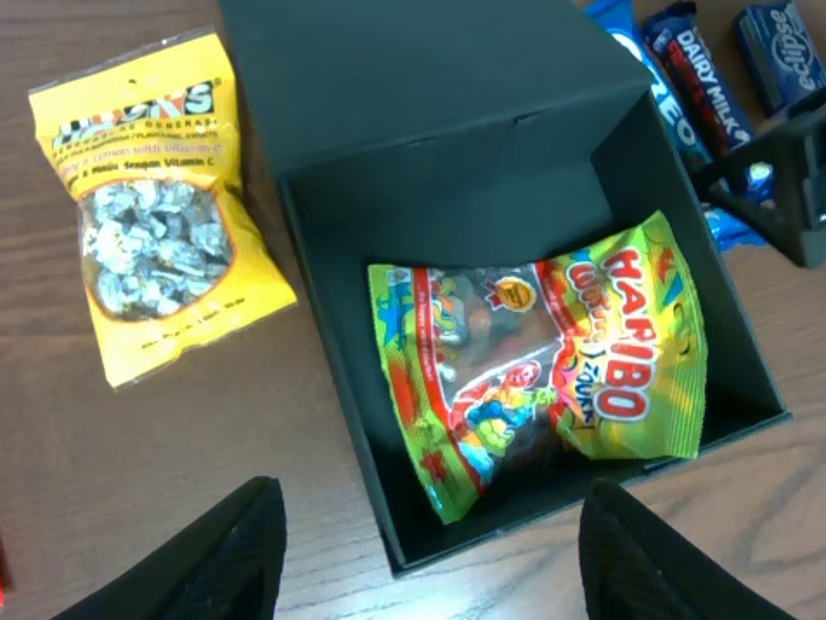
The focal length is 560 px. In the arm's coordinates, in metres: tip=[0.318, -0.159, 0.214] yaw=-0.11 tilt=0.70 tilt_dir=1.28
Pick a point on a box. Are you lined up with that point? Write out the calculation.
Box: at (461, 127)
Where the gripper would land if lowered vertically: (371, 467)
Offset right in the image ≈ 0.036 m
Offset up in the image ≈ 0.155 m
Image right, in the arm's axes = (cos(yaw), sin(yaw)) = (cos(-0.11), sin(-0.11)) = (0.994, -0.110)
Image up, in the arm's axes = (-sin(yaw), cos(yaw)) = (0.110, 0.994)
Move = offset right × image right + offset up × image up = 0.036 × (0.994, -0.110) + 0.155 × (0.110, 0.994) = (0.053, 0.150) m
Goal = tip + move = (0.318, -0.159) + (0.053, 0.150) = (0.371, -0.009) m
Distance to move = √(0.053² + 0.150²) = 0.159 m
Lined up (within 0.02 m)? 0.159 ≥ 0.02, so no
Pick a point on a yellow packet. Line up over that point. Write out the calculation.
Yellow packet: at (137, 118)
Where the gripper would land if lowered vertically: (371, 467)
Offset right in the image ≈ -0.125 m
Offset up in the image ≈ 0.171 m
Image right, in the arm's axes = (cos(yaw), sin(yaw)) = (cos(-0.11), sin(-0.11)) = (0.994, -0.110)
Image up, in the arm's axes = (-sin(yaw), cos(yaw)) = (0.110, 0.994)
Move = offset right × image right + offset up × image up = -0.125 × (0.994, -0.110) + 0.171 × (0.110, 0.994) = (-0.105, 0.184) m
Goal = tip + move = (0.318, -0.159) + (-0.105, 0.184) = (0.213, 0.025) m
Distance to move = √((-0.105)² + 0.184²) = 0.212 m
Already lined up (within 0.02 m)? 0.212 ≥ 0.02, so no
